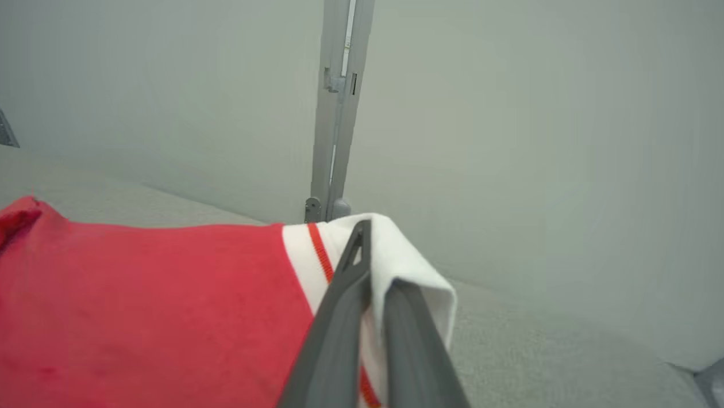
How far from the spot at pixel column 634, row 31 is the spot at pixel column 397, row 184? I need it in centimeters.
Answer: 43.4 centimeters.
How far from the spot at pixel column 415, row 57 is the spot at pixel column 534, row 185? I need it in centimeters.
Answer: 31.7 centimeters.
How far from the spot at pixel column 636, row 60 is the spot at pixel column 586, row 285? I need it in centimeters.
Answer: 45.5 centimeters.
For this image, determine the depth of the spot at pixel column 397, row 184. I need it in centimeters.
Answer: 59.8 centimeters.
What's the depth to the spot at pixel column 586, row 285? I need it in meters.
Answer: 0.613 meters.
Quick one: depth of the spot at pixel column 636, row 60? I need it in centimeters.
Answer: 39.6 centimeters.
